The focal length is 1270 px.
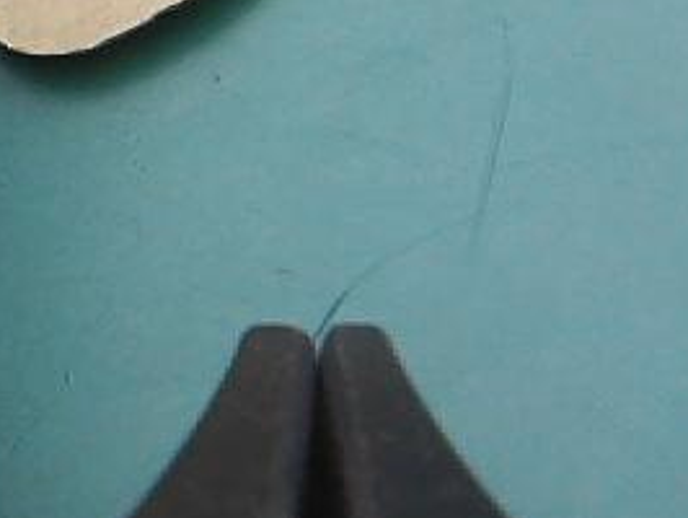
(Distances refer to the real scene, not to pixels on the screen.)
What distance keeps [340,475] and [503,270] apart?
0.139 m

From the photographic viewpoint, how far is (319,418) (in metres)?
0.102

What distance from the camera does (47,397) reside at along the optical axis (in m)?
0.226

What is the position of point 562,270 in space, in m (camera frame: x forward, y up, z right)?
(0.232, -0.002, 0.039)

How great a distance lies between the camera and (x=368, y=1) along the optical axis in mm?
242

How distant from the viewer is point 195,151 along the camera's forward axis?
236 millimetres

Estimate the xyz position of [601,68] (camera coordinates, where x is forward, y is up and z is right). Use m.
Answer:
(0.240, 0.036, 0.048)

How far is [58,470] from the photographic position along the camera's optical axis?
0.224 meters

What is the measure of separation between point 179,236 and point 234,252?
0.41 inches

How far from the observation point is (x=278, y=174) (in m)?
0.235

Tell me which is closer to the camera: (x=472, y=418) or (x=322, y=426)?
(x=322, y=426)

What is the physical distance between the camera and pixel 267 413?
101 mm

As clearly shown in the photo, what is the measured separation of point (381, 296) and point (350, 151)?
0.090 ft

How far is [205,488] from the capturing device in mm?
91

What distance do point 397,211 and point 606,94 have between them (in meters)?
0.045

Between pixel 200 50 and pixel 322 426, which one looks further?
pixel 200 50

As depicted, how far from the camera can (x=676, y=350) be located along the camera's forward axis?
229 millimetres

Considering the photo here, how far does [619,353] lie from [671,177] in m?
0.034

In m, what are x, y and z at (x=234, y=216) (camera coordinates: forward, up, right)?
(0.233, 0.008, -0.020)
